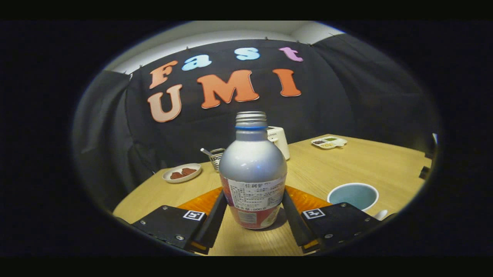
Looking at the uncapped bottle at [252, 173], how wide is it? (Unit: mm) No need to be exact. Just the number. 60
